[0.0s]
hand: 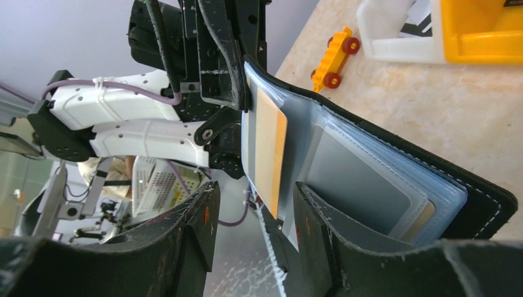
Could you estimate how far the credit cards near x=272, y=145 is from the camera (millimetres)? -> 155 mm, roughly.
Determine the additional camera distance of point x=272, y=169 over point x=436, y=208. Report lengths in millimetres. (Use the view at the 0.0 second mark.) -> Point x=272, y=169 is 76 mm farther back.
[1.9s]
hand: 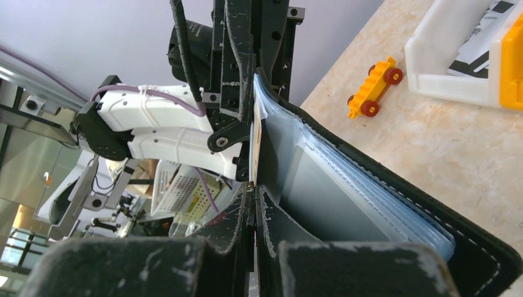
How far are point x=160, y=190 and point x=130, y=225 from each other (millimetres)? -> Around 2107 mm.
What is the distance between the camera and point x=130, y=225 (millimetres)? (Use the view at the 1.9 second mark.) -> That's 2779 mm.
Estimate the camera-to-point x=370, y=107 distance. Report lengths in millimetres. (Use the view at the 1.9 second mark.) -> 453 mm, roughly.
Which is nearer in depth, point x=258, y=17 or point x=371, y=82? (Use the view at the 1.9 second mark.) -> It looks like point x=258, y=17 is nearer.
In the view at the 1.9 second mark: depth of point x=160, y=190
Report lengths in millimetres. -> 1026 mm.
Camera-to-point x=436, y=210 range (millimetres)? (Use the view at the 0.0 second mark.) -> 90 mm from the camera.
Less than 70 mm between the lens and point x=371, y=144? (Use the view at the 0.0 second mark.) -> no
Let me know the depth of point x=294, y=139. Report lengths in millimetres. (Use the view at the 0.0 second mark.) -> Depth: 139 mm.
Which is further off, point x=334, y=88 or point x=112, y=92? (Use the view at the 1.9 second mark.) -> Point x=334, y=88 is further away.
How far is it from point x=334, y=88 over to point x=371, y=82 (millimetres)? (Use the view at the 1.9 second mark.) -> Roughly 163 mm.
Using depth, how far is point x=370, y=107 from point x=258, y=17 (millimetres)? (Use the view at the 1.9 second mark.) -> About 306 mm apart.
